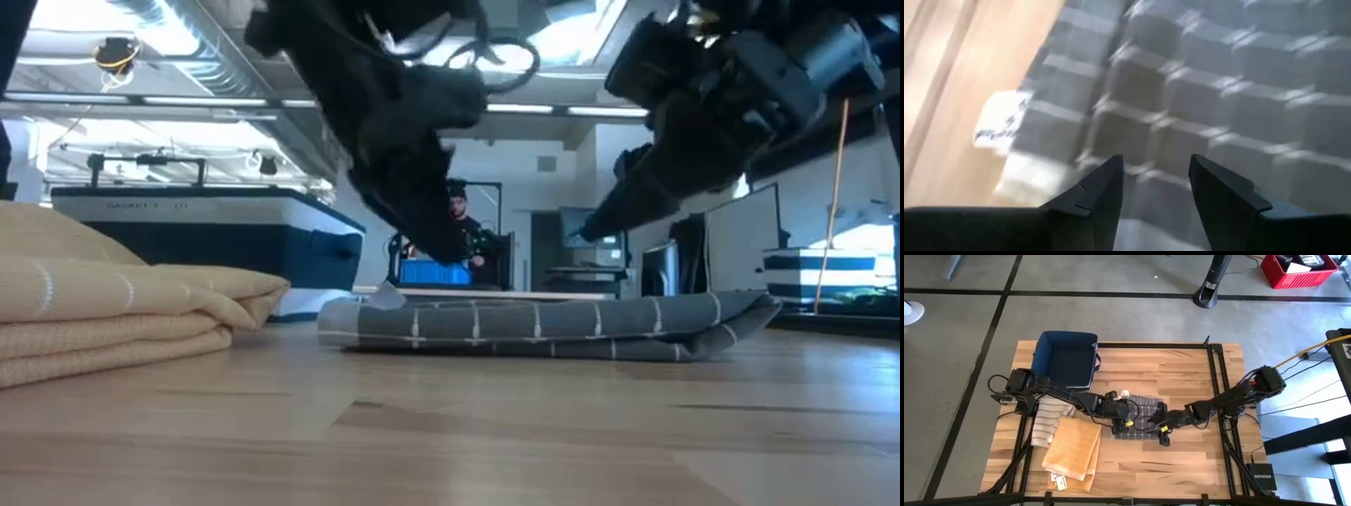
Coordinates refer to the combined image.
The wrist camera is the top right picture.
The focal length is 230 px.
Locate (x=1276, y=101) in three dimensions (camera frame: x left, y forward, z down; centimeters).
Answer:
(-8.9, 13.5, -1.6)

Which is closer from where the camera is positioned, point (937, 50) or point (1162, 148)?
point (1162, 148)

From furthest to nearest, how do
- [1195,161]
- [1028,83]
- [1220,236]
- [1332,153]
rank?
[1028,83]
[1332,153]
[1195,161]
[1220,236]

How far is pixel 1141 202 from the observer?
0.443 ft

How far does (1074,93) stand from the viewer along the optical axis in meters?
0.151

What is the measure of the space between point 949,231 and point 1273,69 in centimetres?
16.7

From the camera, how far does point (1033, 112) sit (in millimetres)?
153

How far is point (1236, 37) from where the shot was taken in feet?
0.482

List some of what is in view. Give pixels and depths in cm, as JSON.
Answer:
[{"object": "towel", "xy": [1219, 91], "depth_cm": 14.1}]

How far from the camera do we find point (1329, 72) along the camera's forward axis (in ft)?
0.438

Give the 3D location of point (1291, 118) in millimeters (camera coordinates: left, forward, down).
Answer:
(-96, 132, -5)

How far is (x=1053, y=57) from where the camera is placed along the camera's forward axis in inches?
6.25

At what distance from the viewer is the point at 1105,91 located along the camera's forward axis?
5.83 inches

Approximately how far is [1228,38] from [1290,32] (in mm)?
38

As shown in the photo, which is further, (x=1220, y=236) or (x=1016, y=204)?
(x=1016, y=204)

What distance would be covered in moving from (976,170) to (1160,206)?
127 mm

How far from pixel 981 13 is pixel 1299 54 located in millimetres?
236

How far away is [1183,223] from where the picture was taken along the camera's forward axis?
131 millimetres
